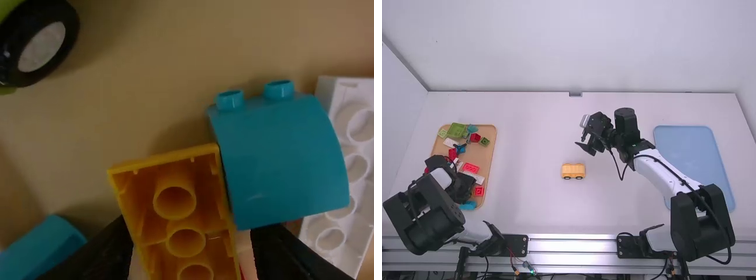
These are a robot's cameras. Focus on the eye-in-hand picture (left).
**Compute the depth of the spot at x=232, y=13 in camera coordinates. In centimeters, please. Digits only.**
7.2

**What's the z-distance of the teal curved brick at x=281, y=157 from the camera? In centimeters, please. Digits only.**
6.4

**Can you tell how far the white brick at x=342, y=234 is from the camera? In centimeters, please. Digits only.**
9.0

**Kindly provide the distance between the white brick at x=342, y=234 and the teal curved brick at x=281, y=157. In centimeters, please. Digits only.**
5.4

**How far is the upturned yellow brick at x=174, y=201 from where the picture was taken? In centimeters, please. Digits only.**
7.3

